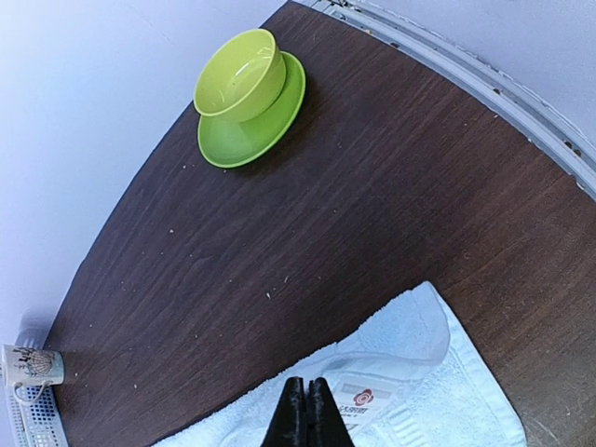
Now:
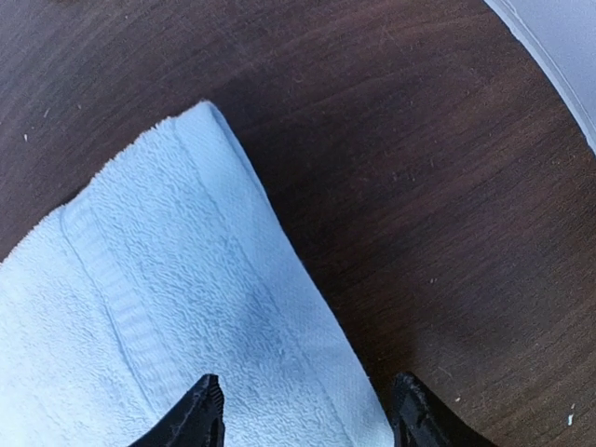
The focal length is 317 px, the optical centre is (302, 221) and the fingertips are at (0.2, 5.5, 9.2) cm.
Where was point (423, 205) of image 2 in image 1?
[538, 314]
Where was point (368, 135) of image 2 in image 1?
[507, 283]
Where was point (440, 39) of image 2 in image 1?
[537, 210]
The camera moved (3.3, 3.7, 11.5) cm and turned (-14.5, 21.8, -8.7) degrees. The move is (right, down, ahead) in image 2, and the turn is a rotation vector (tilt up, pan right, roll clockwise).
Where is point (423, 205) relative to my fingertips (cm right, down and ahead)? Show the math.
Same point in image 1: (538, 314)
Lens distortion: too large to triangulate
Depth by eye ≈ 10.7 cm
Right of the camera ≈ 4.3 cm
Down from the camera ≈ -0.6 cm
Offset = (right, down, depth) - fingertips = (4.3, -0.6, 10.7) - (0.2, 5.5, 9.2) = (4.1, -6.1, 1.5) cm
Between the fingers? no
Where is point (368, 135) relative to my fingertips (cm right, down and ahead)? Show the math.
Same point in image 1: (507, 283)
Lens distortion: too large to triangulate
Depth by eye ≈ 11.1 cm
Right of the camera = (x - centre x) · depth / focal length = (368 - 302) · 11.1 / 317 = 2.3 cm
Down from the camera = (y - centre y) · depth / focal length = (135 - 221) · 11.1 / 317 = -3.0 cm
Offset = (right, down, depth) - fingertips = (2.3, -3.0, 11.1) - (0.2, 5.5, 9.2) = (2.1, -8.5, 1.9) cm
Between the fingers? no
